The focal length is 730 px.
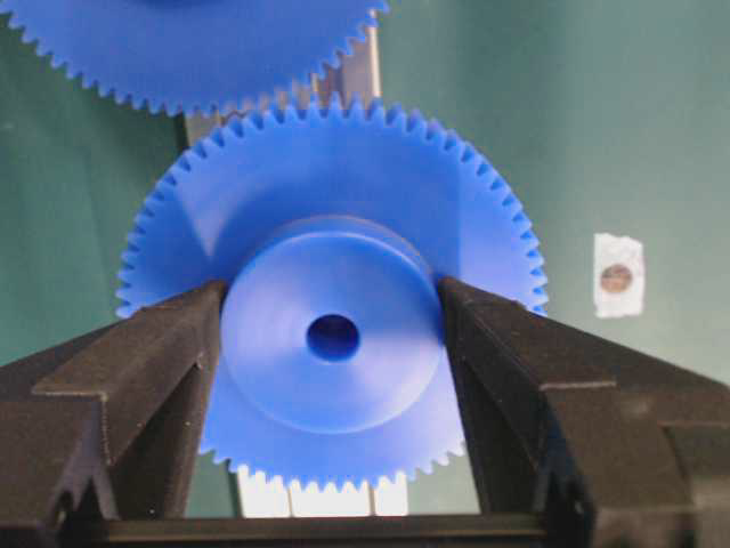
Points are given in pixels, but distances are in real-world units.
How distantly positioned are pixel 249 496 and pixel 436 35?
0.195 metres

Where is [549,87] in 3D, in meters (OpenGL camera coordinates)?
(0.067, 0.062, -0.246)

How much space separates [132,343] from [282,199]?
55 mm

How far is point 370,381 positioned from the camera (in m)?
0.158

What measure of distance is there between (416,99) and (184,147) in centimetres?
8.3

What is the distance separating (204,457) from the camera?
0.990ft

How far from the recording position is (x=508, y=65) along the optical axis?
244mm

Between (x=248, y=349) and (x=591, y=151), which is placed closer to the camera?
(x=248, y=349)

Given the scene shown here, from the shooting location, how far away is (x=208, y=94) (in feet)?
0.658

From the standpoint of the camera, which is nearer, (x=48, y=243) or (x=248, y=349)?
(x=248, y=349)

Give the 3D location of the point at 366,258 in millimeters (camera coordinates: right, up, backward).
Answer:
(3, 2, -150)

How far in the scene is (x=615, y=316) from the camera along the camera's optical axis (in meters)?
0.276

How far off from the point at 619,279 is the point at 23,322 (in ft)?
0.753

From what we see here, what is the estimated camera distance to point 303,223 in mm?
156

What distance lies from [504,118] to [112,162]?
0.458 ft

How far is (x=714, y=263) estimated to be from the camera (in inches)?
10.50

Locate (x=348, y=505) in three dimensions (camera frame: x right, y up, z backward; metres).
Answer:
(-0.001, -0.099, -0.303)

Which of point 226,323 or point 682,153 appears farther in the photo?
point 682,153

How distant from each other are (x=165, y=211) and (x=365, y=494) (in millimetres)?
183

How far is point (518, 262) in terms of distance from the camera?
162 mm

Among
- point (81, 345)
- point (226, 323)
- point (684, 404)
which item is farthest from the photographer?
point (226, 323)

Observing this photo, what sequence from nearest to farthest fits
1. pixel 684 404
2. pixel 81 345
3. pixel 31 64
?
pixel 684 404
pixel 81 345
pixel 31 64

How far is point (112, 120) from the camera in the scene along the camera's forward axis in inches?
10.00
